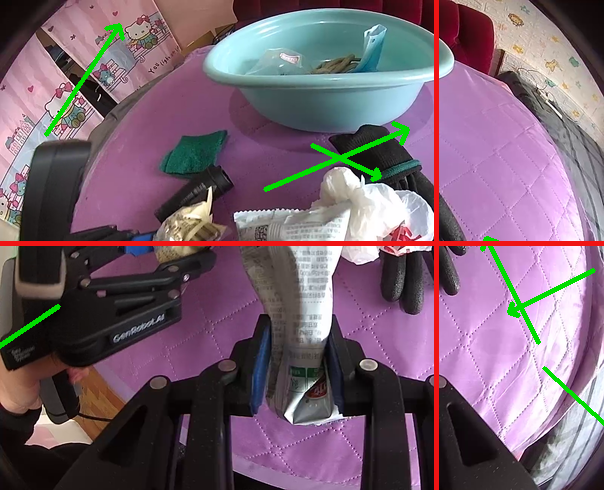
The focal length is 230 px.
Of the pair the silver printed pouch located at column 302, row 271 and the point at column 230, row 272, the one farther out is the point at column 230, row 272.
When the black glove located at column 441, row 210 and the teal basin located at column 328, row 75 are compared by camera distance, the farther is the black glove.
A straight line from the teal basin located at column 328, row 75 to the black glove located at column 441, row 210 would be twelve centimetres long.
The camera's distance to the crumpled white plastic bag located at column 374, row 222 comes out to twelve centimetres.
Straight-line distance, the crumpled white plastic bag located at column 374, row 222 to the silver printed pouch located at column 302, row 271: five centimetres.
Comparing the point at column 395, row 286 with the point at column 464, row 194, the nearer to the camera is the point at column 395, row 286.
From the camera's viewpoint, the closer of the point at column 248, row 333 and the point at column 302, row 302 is the point at column 302, row 302.
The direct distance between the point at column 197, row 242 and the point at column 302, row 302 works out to twelve centimetres.
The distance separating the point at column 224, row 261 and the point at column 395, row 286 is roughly fourteen centimetres.
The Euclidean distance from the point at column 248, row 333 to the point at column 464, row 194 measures twenty-three centimetres.
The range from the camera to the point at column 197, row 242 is eighteen centimetres.
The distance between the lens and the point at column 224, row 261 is twenty centimetres.
